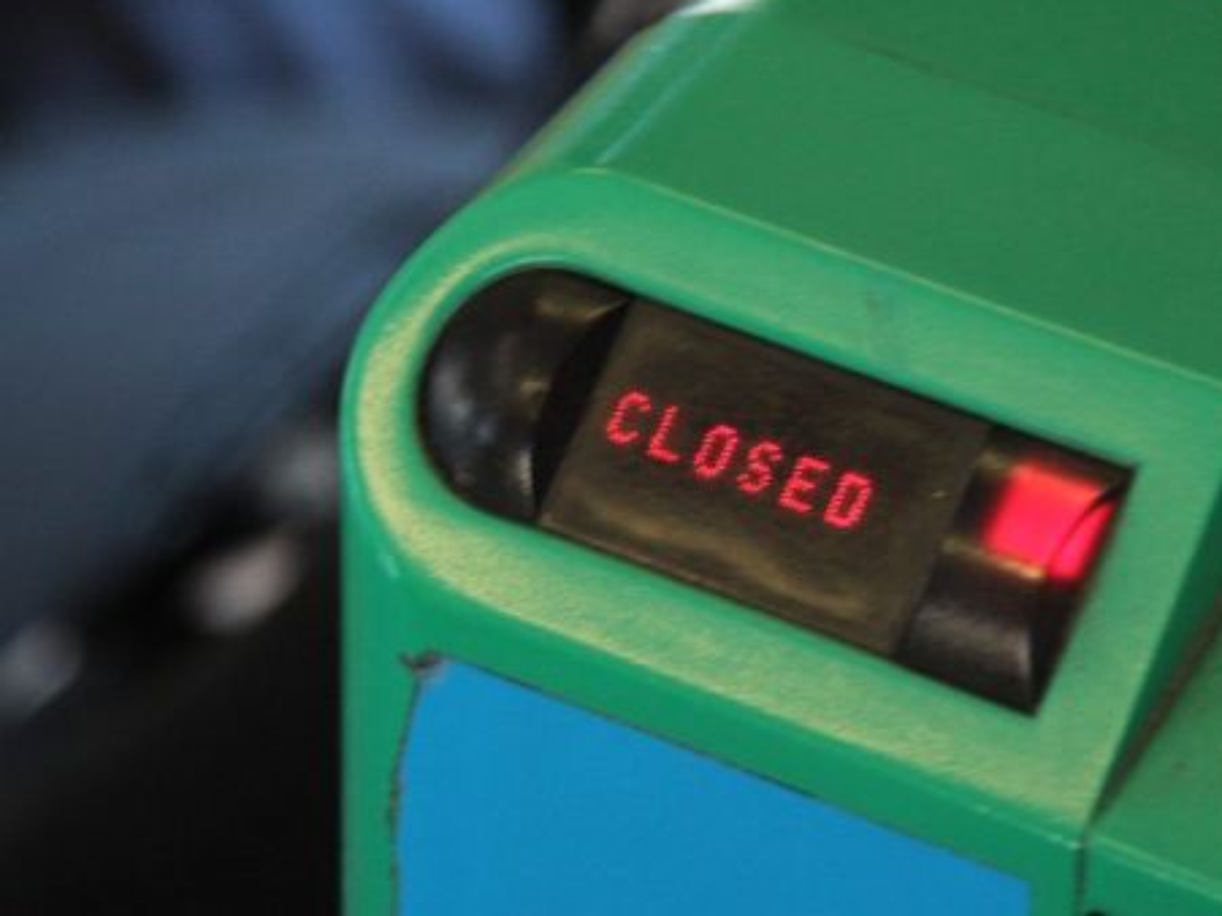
The true width of the red indicator lamp is 0.6 in.
At full length, the digital display screen at (768, 478) measures close to 3.0 in.
Relative to the camera, the red indicator lamp sits at a depth of 18.7 in.
